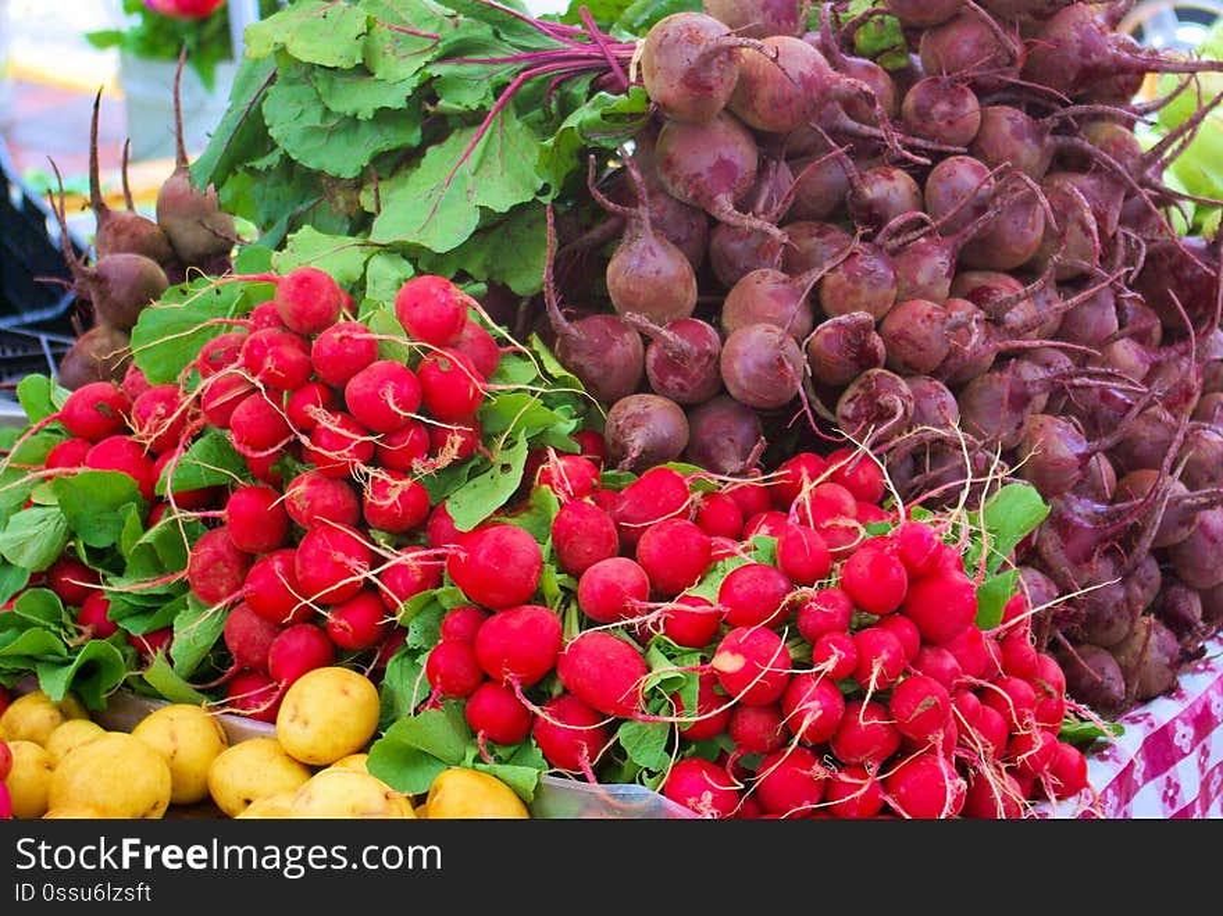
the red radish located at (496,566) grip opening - 3.4 cm.
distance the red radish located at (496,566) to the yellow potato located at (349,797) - 10.5 cm.
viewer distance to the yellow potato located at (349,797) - 63.9 cm.
